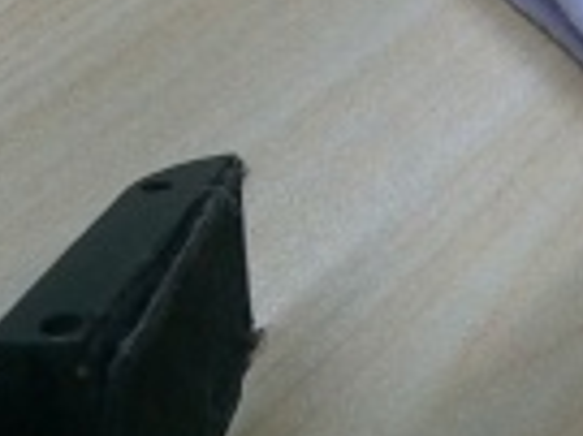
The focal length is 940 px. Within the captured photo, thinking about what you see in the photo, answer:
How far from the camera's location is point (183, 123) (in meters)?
0.135

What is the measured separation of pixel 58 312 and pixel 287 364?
53mm

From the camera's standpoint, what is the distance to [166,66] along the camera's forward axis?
13.9 centimetres

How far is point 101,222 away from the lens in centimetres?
8.7

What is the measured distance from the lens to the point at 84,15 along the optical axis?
143 mm

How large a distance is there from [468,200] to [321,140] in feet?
0.073

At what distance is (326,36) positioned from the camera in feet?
0.456

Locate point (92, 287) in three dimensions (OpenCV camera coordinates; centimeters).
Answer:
(-1.4, 0.5, 7.5)

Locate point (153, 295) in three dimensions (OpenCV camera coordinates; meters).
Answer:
(-0.010, 0.006, 0.077)

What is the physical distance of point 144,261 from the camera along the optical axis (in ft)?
0.258

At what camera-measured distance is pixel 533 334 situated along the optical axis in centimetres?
12.0

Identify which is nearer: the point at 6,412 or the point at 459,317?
the point at 6,412

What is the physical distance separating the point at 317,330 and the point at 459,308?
0.061 ft

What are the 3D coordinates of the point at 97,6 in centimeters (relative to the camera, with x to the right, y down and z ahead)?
(-2.8, -3.1, 14.4)

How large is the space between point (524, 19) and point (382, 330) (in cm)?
5.3

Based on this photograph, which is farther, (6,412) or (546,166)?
(546,166)

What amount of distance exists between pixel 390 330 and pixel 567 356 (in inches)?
0.91

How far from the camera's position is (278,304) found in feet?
0.408

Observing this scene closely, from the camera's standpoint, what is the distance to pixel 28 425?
7.1cm
